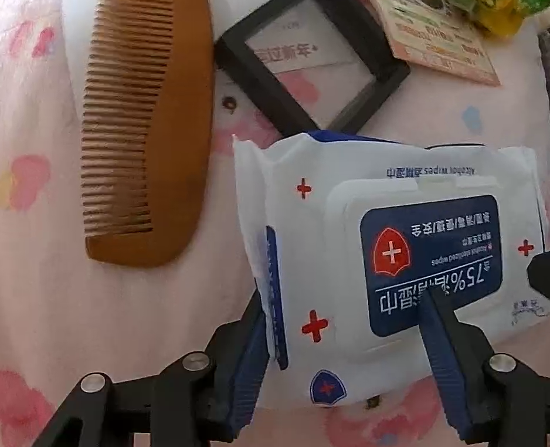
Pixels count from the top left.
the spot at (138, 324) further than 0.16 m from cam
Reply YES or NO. NO
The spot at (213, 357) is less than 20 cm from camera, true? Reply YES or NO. YES
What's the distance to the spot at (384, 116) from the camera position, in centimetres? approx. 15.8 cm
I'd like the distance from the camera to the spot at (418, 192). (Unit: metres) approx. 0.119 m
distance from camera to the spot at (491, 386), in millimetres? approx. 62 mm
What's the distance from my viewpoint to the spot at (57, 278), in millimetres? approx. 113 mm
